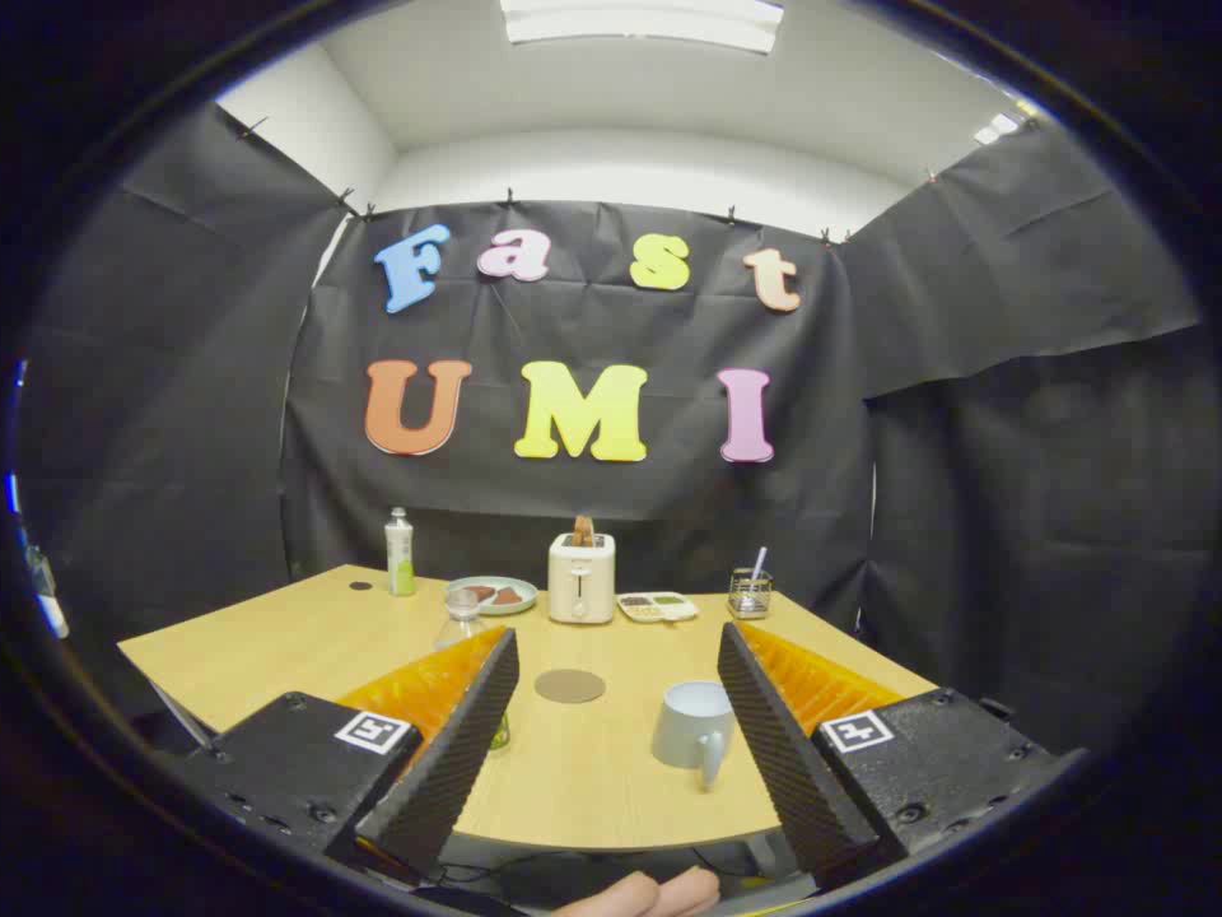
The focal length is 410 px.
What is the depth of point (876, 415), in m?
1.11
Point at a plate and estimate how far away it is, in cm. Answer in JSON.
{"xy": [493, 594], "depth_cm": 85.2}
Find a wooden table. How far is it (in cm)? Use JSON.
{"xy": [307, 637], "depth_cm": 45.3}
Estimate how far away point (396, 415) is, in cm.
102.4
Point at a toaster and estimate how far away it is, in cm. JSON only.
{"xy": [582, 578], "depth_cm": 74.3}
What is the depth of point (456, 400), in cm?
105.4
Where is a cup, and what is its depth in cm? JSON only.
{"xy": [693, 726], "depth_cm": 29.6}
